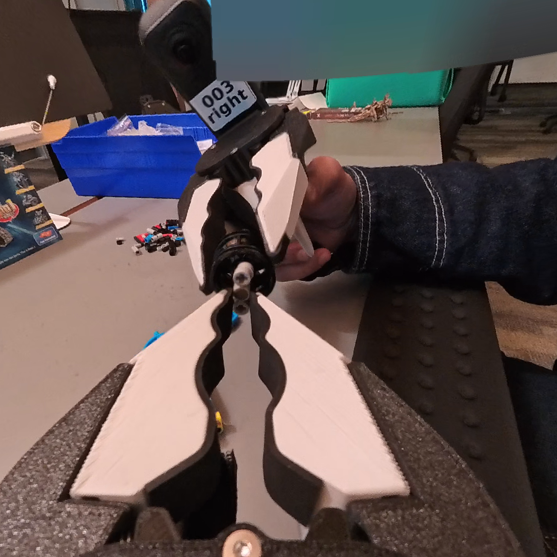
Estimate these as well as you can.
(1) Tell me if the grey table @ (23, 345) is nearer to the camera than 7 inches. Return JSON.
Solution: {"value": false}
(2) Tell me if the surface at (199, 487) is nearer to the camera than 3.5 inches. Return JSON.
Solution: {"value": true}
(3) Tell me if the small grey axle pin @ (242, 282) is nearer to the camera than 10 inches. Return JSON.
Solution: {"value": true}
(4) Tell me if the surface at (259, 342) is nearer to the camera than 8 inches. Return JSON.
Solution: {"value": true}
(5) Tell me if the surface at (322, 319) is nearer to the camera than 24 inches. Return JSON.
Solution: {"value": true}
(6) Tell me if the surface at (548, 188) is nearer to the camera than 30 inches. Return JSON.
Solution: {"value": true}
